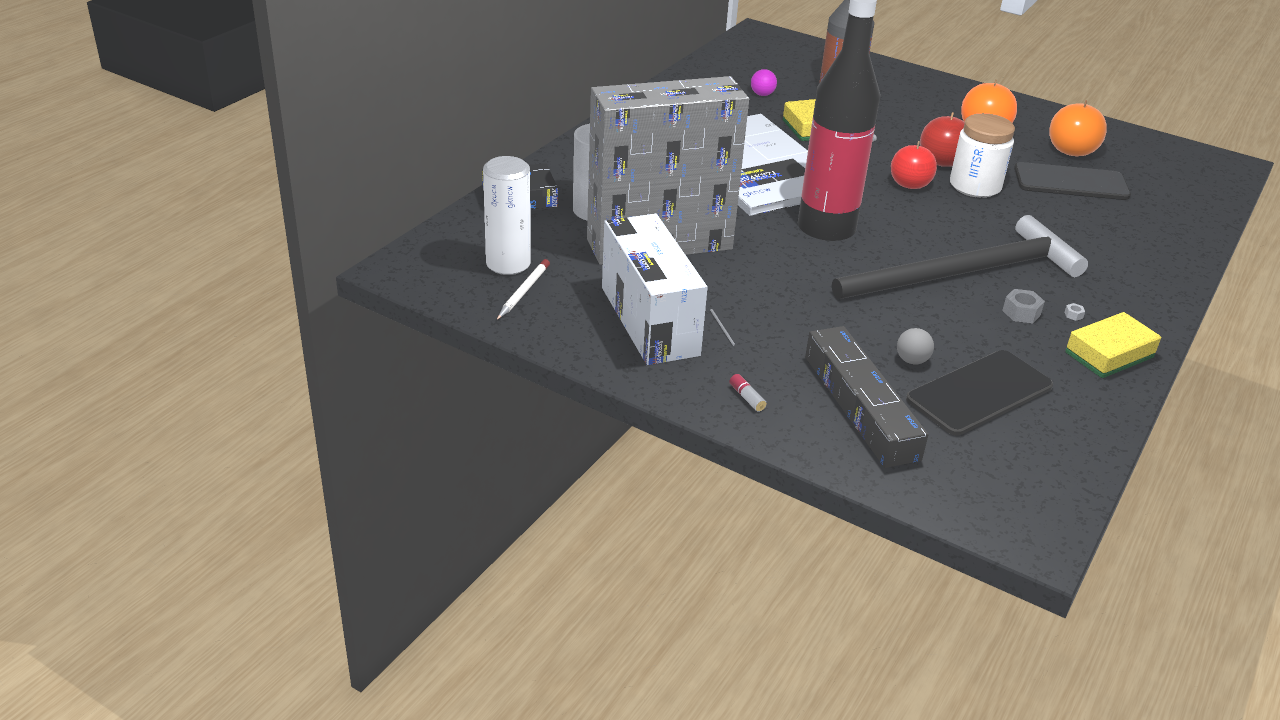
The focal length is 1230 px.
<question>Checking: how far is the bottle at [841, 134] from my camera right now?</question>
<answer>~4.8 feet</answer>
<question>i need the depth for the sponge at [1113, 344]</question>
<answer>~4.4 feet</answer>
<question>Could you estimate how far the ball at [915, 346] is from the camera?</question>
<answer>~4.4 feet</answer>
<question>Find which of the box at [668, 159] and point [858, 611] lies farther from the camera.</question>
<answer>point [858, 611]</answer>
<question>Depth of point [827, 663] from the viewer?</question>
<answer>~6.6 feet</answer>
